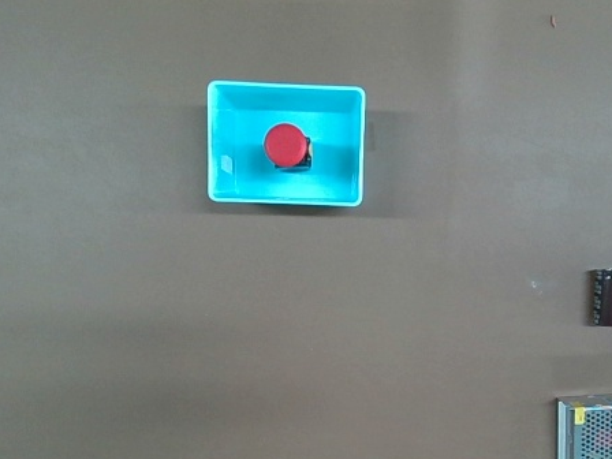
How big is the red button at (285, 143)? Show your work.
True size: about 3.9 cm
Edges: (285, 123), (285, 167)
Size in the image = 167 - 123 = 44 px
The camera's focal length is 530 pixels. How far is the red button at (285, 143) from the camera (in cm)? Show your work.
Depth = focal length * true size / size in the image = 530 * 3.9 / 44 = 47.0 cm
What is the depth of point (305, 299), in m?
0.579
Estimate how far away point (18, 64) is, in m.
0.534
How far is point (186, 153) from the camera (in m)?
0.553
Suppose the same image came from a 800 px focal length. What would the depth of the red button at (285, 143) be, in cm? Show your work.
Depth = focal length * true size / size in the image = 800 * 3.9 / 44 = 70.9 cm
